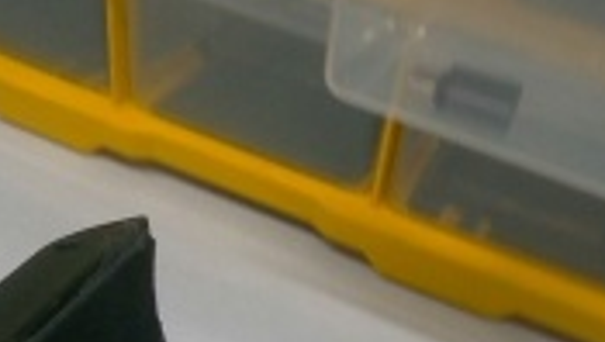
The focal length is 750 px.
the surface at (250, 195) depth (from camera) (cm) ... 31.6
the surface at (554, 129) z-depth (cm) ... 15.9
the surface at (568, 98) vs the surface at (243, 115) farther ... surface at (243, 115)
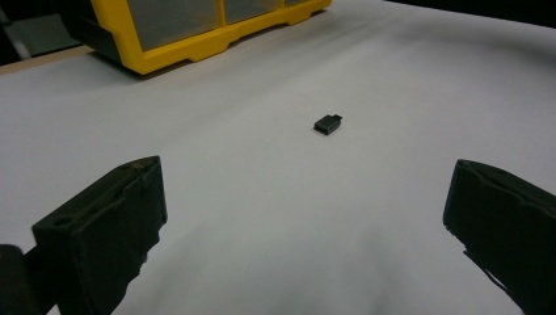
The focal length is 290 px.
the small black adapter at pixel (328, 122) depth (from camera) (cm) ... 23.7
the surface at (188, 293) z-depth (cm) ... 13.8
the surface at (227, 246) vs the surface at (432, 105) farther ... surface at (432, 105)
